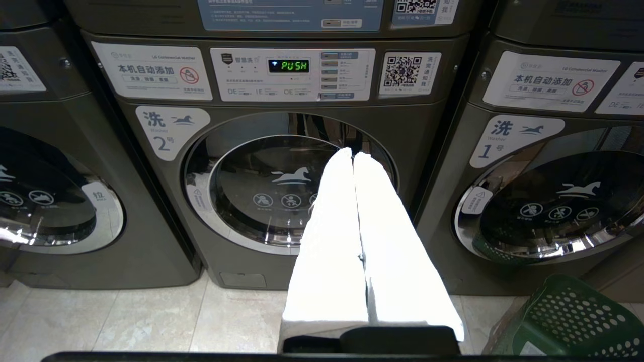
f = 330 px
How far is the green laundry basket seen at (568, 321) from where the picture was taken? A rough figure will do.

1.08 meters

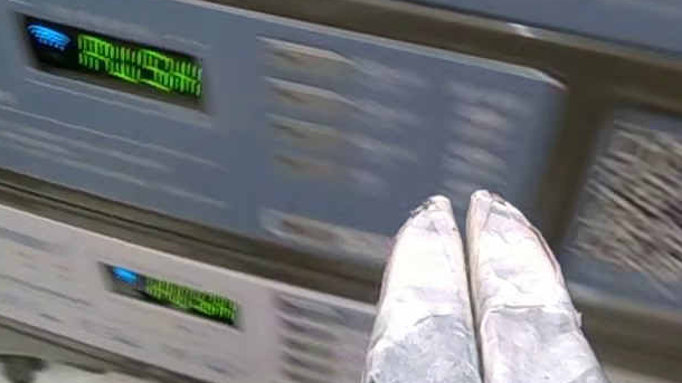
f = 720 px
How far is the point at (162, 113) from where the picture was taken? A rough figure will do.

0.27 meters

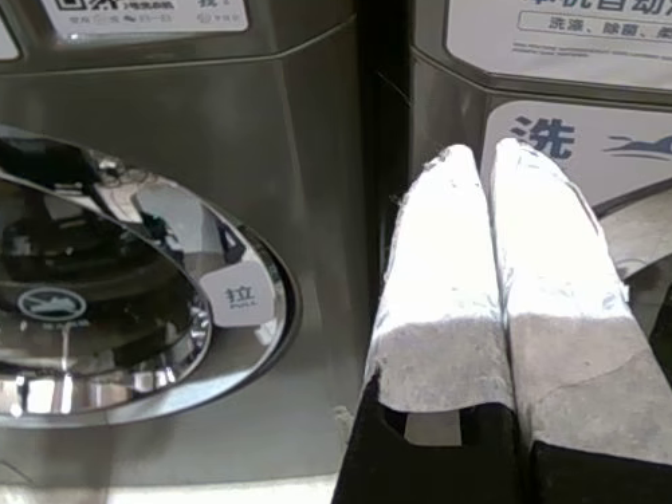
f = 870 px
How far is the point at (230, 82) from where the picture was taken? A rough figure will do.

0.49 meters

